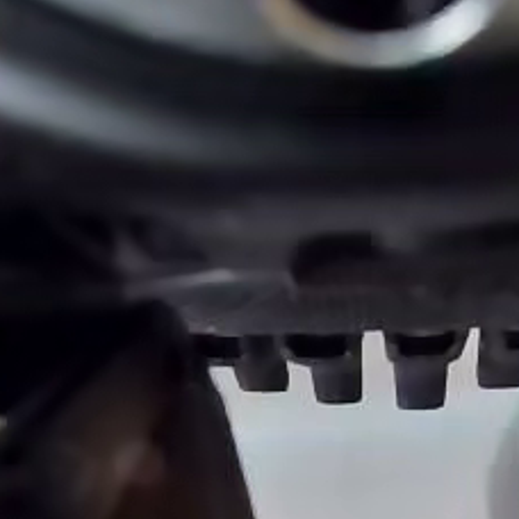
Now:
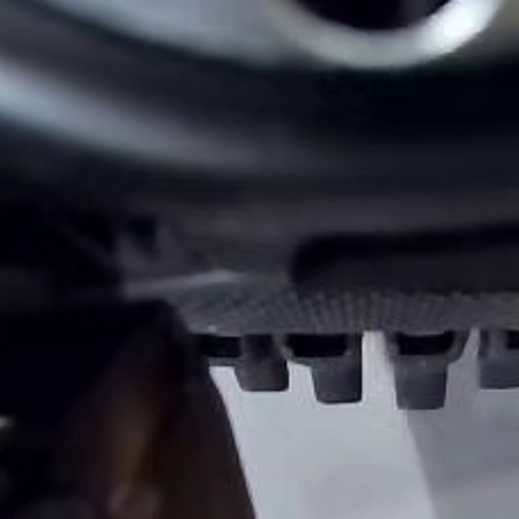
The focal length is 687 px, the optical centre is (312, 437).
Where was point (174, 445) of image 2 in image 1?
on the gripper
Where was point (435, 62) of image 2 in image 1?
on the gripper
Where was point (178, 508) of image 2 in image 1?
on the gripper
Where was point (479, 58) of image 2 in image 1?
on the gripper
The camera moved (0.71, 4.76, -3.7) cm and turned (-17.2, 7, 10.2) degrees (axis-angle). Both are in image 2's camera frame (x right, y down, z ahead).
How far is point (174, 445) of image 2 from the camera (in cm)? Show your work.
In image 1: it moves with the camera, so can't triangulate
Depth by eye ≈ 5.3 cm
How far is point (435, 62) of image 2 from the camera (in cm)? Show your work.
In image 1: it moves with the camera, so can't triangulate
Depth by eye ≈ 4.8 cm
